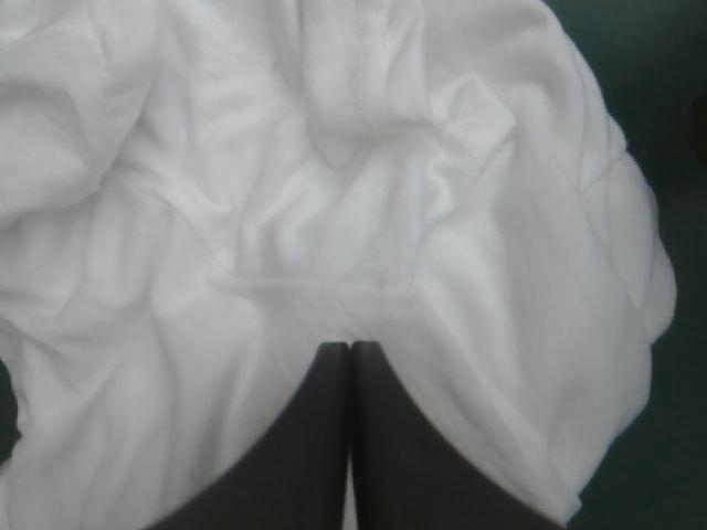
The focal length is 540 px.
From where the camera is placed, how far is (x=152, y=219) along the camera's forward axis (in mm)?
192

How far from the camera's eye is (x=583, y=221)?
0.18 metres

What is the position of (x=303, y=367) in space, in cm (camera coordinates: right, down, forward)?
(-1.5, 4.1, 17.5)

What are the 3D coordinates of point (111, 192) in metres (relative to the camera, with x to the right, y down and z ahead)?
(-0.083, -0.016, 0.193)

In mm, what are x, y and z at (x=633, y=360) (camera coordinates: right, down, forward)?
(97, 42, 187)

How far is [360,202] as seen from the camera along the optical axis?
18.8 cm

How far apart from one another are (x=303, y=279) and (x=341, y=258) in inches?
0.59

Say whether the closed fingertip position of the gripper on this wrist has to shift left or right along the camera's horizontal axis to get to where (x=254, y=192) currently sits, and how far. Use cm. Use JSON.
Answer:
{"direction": "left", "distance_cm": 3.4}

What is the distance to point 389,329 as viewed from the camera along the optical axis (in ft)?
0.59

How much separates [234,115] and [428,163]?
0.07 metres

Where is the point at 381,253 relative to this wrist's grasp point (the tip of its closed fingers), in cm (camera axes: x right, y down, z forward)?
(1.0, -2.6, 6.6)

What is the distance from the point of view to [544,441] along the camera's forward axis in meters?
0.18

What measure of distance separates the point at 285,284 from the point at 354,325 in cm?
2.7

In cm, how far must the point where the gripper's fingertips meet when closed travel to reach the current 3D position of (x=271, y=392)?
6.3

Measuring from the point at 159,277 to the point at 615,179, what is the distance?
16.0 cm

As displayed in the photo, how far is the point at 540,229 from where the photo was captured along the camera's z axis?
184 mm

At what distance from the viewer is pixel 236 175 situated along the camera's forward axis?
0.19 metres

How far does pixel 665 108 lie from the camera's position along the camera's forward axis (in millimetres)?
183

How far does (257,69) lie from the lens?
0.611ft

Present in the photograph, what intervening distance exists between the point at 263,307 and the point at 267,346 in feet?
0.04

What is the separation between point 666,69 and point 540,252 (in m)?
0.07

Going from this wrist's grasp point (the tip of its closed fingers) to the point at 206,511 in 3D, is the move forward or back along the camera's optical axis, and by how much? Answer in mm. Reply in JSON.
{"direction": "back", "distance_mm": 59}
